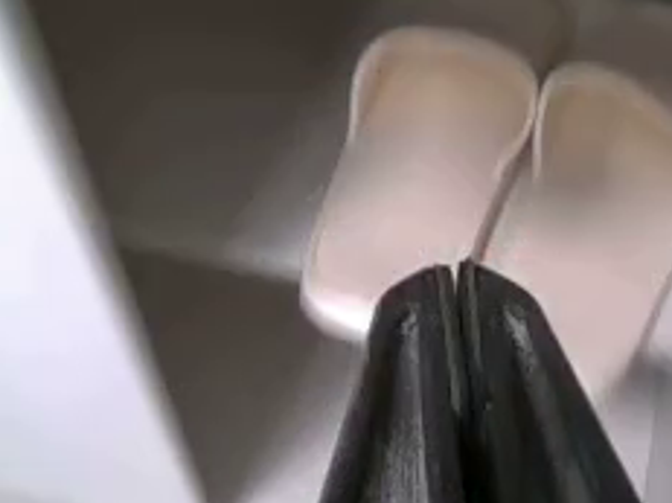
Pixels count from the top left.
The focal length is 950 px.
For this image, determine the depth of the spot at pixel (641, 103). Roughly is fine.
48 centimeters

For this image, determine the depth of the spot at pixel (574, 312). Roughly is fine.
44 centimeters

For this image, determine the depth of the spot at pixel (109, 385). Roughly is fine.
47 centimeters

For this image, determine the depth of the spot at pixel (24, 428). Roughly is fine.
55 centimeters

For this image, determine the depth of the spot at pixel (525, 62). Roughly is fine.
49 centimeters

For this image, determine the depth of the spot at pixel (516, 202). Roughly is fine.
48 centimeters

